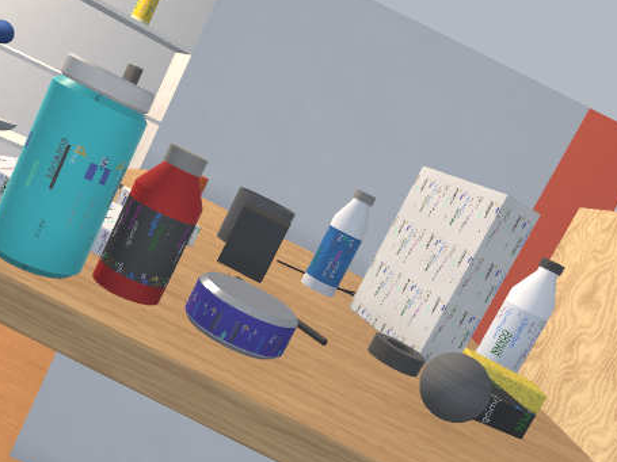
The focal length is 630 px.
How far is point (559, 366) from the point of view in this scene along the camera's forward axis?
3.509 feet

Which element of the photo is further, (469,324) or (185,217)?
(469,324)

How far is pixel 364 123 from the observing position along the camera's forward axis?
1.281 metres

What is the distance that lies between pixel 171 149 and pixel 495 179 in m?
0.960

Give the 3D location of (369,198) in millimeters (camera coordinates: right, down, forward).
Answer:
(82, -44, 872)

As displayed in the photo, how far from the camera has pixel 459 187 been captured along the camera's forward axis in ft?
2.588

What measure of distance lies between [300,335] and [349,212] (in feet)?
1.015

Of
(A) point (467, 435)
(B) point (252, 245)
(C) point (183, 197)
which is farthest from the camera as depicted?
(B) point (252, 245)

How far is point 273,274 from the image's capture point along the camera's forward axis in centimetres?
83.7

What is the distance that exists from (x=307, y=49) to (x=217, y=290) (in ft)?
2.982

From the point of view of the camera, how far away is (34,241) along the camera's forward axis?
1.291 ft

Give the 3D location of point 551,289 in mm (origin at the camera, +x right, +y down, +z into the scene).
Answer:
(314, 76, 841)

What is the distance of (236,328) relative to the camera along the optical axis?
1.469 feet

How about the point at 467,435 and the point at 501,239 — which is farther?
the point at 501,239

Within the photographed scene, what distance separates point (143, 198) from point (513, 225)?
1.507 feet

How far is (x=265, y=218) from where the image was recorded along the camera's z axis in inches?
28.76

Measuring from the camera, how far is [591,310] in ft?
3.487
